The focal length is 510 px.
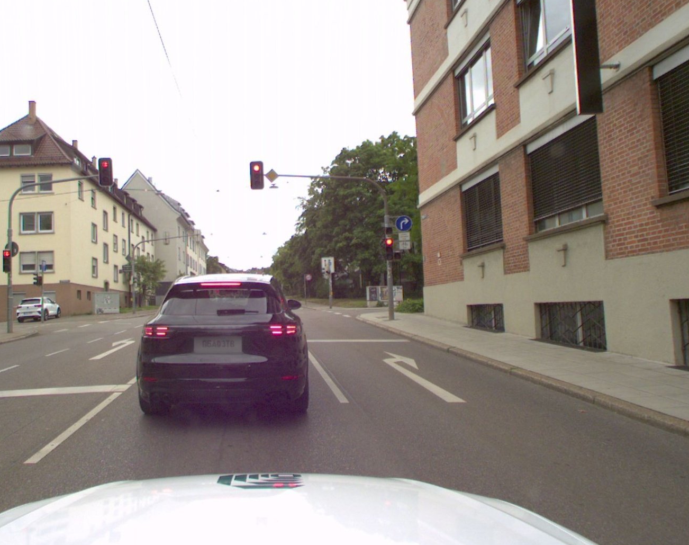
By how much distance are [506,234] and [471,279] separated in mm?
2467

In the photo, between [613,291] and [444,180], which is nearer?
[613,291]

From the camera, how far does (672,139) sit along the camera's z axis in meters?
9.19

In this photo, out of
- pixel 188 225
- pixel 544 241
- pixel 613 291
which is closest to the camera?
pixel 613 291

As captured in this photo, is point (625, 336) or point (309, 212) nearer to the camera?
point (625, 336)

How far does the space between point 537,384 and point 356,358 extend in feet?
11.3

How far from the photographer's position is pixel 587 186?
1120cm

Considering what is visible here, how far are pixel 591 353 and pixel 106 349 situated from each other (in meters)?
10.5

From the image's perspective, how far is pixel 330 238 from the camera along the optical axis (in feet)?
146

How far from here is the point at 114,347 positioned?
12347 mm

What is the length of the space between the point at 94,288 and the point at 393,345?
1357 inches

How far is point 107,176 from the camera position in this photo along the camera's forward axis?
710 inches

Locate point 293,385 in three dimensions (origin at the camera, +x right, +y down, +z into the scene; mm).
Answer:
(-584, 1192, 5447)

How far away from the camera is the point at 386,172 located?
143 ft

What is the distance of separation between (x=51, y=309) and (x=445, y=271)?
85.9ft

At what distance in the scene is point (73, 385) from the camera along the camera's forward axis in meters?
7.43

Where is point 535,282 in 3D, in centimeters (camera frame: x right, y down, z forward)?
(420, 22, 1284)

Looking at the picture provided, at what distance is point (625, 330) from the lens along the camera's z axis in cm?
1004

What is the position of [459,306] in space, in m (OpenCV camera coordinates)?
(3.44, 1.08, 17.33)

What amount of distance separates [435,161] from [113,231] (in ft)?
120

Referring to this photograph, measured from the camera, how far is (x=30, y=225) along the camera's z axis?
120 feet

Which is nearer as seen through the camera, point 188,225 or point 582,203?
point 582,203

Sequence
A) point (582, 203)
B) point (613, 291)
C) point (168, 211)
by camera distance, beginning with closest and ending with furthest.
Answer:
point (613, 291) → point (582, 203) → point (168, 211)
